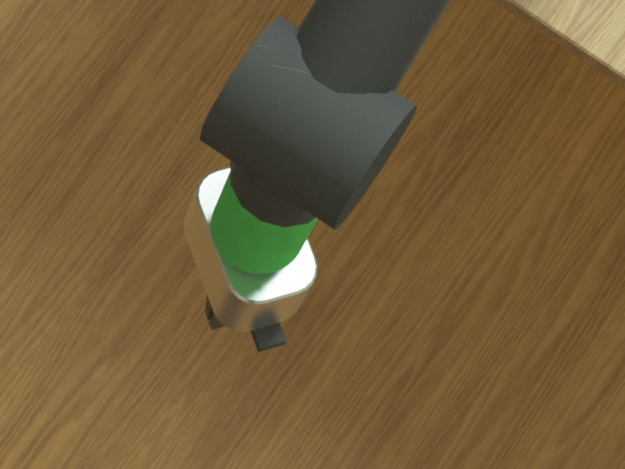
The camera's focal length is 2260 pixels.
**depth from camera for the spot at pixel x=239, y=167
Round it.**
1.2m

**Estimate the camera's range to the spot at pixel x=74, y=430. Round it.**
2.4m

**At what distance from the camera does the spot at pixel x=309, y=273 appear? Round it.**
1.3m

